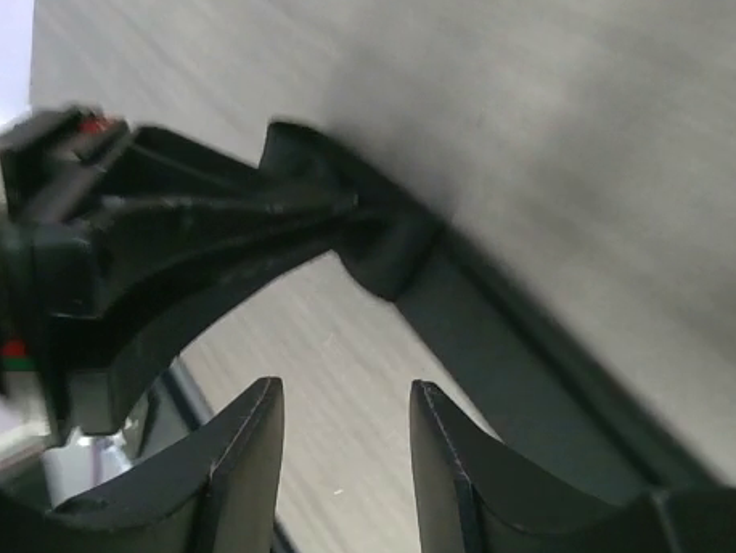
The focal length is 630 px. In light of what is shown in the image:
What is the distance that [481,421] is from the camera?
22.1 cm

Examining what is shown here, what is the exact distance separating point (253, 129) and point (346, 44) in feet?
0.262

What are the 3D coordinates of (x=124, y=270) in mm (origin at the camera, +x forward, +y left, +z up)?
(154, 60, 1)

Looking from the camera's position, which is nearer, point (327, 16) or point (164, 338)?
point (164, 338)

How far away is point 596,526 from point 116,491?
6.1cm

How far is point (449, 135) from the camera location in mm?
224

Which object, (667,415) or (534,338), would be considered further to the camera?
(534,338)

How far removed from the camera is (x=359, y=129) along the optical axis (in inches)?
10.24

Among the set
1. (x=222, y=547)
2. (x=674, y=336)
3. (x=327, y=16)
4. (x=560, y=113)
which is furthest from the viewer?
(x=327, y=16)

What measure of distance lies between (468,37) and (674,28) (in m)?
0.069

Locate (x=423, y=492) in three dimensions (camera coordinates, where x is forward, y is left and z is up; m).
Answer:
(0.121, -0.011, -0.042)

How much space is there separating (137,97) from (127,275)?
31.6cm

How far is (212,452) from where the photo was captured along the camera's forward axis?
9.4 cm

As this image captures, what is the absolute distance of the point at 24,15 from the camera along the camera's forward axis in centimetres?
60.6

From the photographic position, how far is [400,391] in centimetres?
25.3

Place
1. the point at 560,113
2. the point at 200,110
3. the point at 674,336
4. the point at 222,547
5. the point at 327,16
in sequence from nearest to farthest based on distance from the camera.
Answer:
1. the point at 222,547
2. the point at 674,336
3. the point at 560,113
4. the point at 327,16
5. the point at 200,110

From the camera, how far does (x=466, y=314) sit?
21.7cm

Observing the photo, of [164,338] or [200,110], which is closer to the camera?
[164,338]

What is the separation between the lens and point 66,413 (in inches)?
6.03

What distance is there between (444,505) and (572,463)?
0.112m

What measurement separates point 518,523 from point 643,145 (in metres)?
0.138

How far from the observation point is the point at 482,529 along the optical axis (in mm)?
67

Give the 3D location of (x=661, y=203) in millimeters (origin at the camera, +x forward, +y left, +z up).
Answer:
(170, -78, 19)
